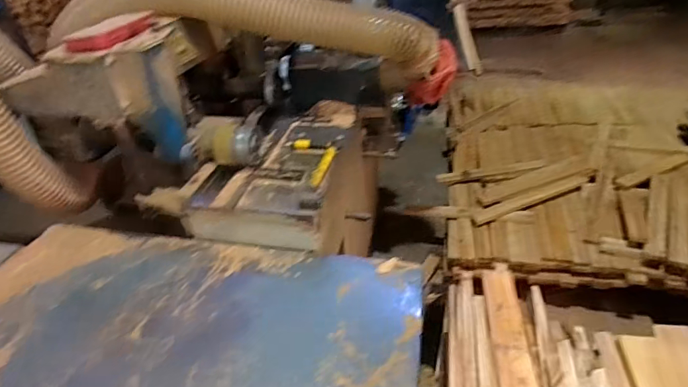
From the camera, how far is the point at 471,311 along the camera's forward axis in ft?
2.515

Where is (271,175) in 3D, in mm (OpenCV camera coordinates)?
(-189, -46, 1056)

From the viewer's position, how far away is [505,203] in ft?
6.256

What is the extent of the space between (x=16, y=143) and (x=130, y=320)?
563 mm

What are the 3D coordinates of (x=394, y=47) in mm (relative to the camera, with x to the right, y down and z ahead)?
(140, -415, 1212)

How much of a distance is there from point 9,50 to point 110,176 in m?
0.471

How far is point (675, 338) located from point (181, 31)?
4.303 feet

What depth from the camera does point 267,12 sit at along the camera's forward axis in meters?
1.345

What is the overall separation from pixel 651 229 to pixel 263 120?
147.9 centimetres

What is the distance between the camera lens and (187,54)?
1211 millimetres

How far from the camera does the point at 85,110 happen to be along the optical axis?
93.3 centimetres

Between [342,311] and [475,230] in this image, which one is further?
[475,230]

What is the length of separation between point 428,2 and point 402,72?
1534 mm

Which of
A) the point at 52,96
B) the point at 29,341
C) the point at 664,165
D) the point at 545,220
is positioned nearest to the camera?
the point at 29,341

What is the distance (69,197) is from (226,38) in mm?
688

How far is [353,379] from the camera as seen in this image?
2.332 feet

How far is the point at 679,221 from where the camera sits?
5.486 feet

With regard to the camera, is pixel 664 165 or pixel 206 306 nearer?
pixel 206 306

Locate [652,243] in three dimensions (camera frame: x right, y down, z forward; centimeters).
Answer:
(107.6, 17.5, 158.6)

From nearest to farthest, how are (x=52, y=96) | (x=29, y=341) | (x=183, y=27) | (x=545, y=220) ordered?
1. (x=29, y=341)
2. (x=52, y=96)
3. (x=183, y=27)
4. (x=545, y=220)

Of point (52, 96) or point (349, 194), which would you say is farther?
point (349, 194)

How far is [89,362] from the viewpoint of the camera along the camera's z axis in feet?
2.454

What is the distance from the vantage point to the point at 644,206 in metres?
1.804
